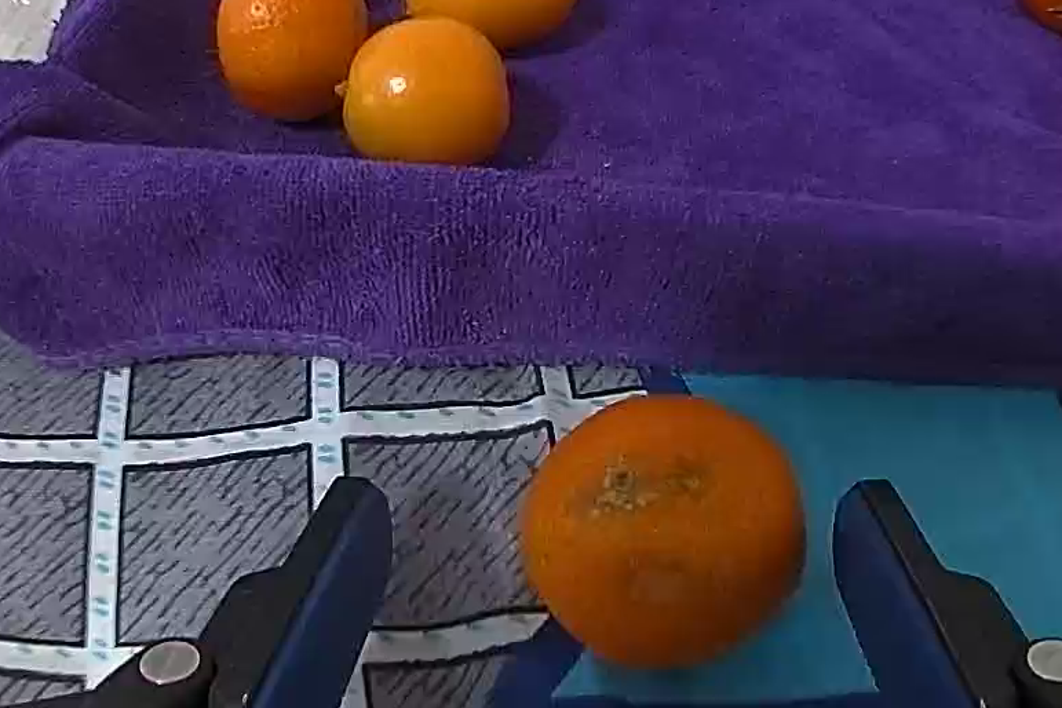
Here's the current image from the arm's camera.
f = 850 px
Q1. How far does the purple towel lie from the point of view of this shot?
A1. 19.5 centimetres

Q2. Report the depth value at the bigger orange located at x=661, y=522.
A2. 10.1 centimetres

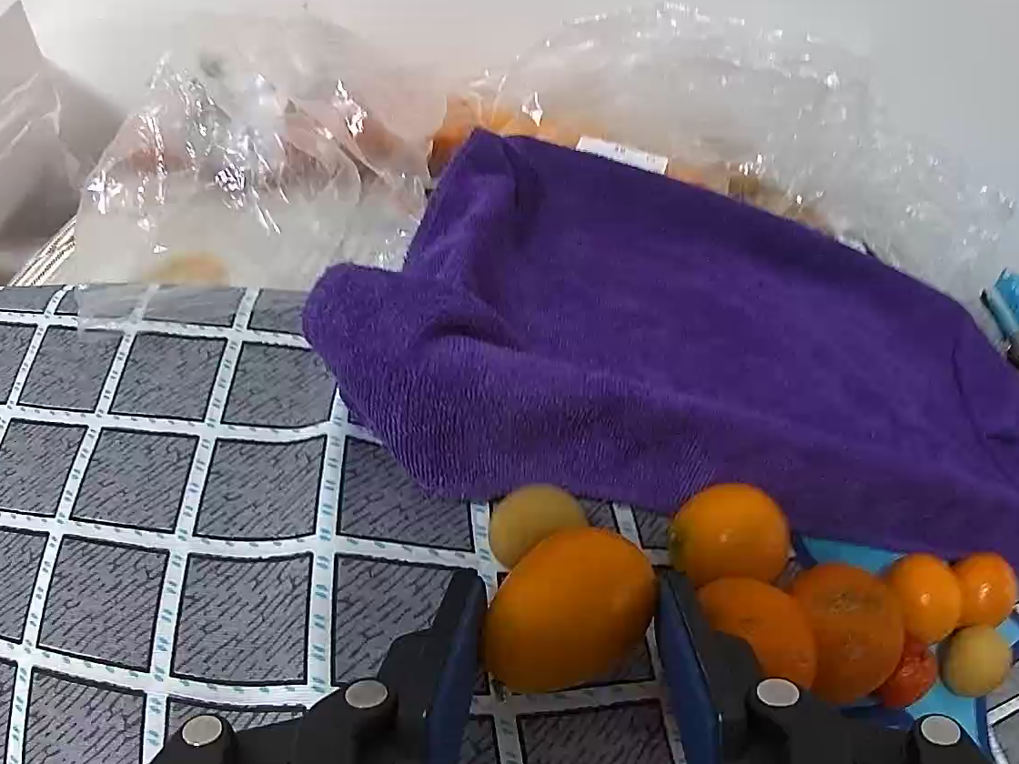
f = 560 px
Q3. How far does the purple towel lie from the point of view of this shot?
A3. 21.9 centimetres

Q4. Report the depth value at the smooth oval orange fruit located at x=742, y=608.
A4. 11.7 centimetres

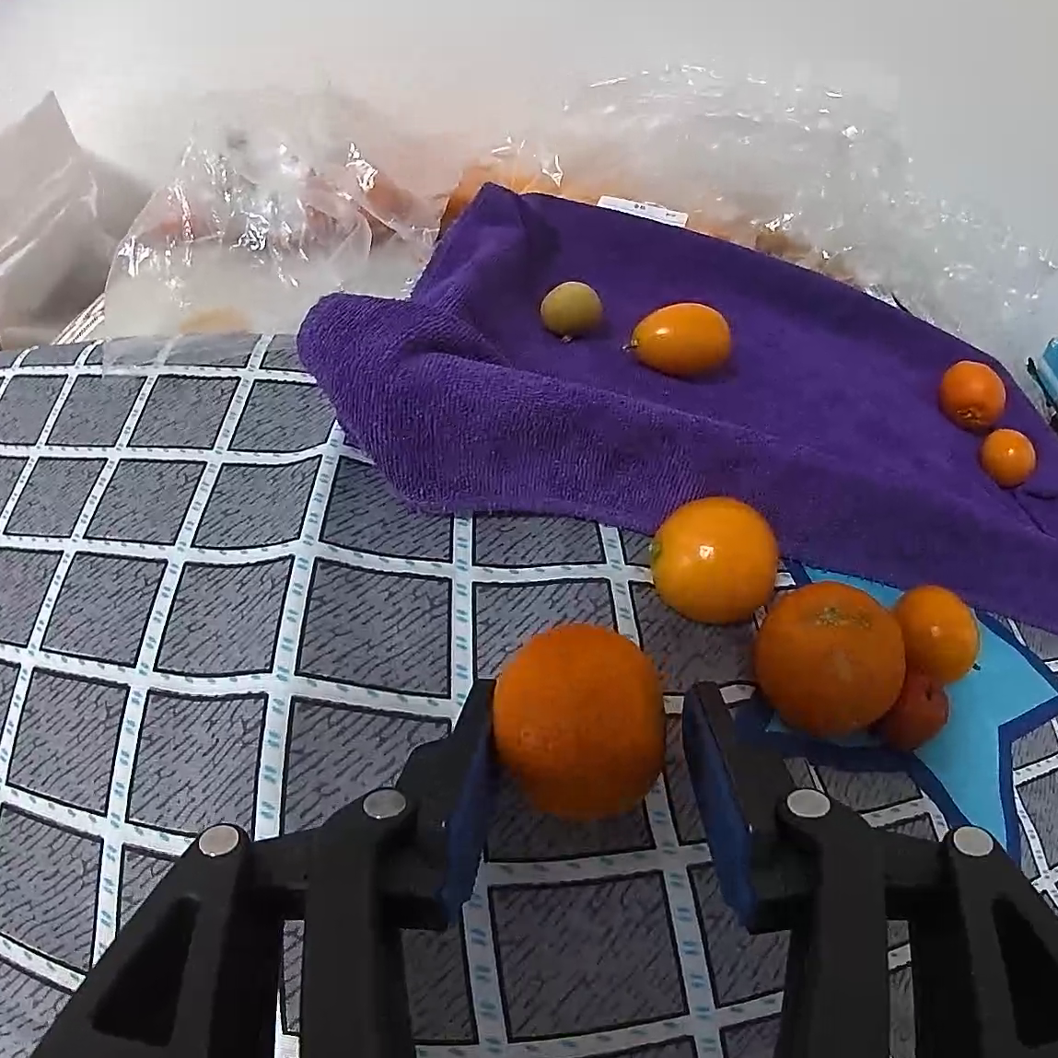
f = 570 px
Q5. How far does the grey checked cover lie from the point of view of this shot?
A5. 11.5 centimetres

Q6. Report the depth value at the purple towel.
A6. 13.8 centimetres

